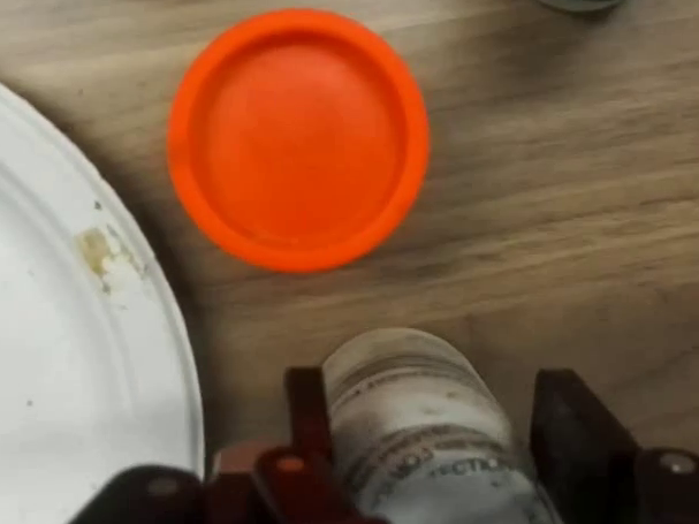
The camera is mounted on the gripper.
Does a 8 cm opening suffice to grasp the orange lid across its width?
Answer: Yes.
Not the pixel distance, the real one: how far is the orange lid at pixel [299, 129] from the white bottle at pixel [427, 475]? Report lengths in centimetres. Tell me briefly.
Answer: Around 7.0 cm, point to point.
